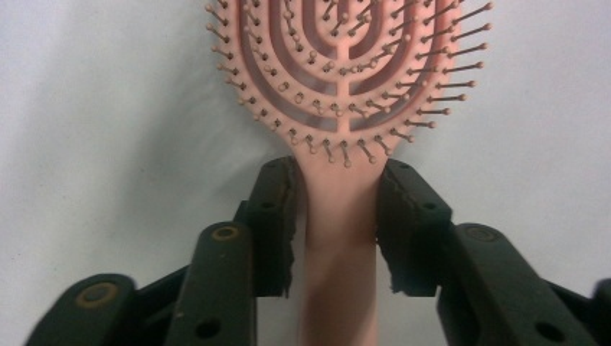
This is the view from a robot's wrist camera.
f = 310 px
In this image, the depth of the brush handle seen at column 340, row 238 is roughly 3.5 inches.
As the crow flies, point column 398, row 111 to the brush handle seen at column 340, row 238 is 1.5 inches.
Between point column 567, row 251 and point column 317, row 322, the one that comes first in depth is point column 317, row 322.
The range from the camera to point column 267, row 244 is 2.8 inches.
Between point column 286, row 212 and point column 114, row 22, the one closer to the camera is point column 286, row 212.
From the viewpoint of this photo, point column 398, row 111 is 3.2 inches away.
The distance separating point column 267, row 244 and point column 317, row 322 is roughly 1.4 inches.
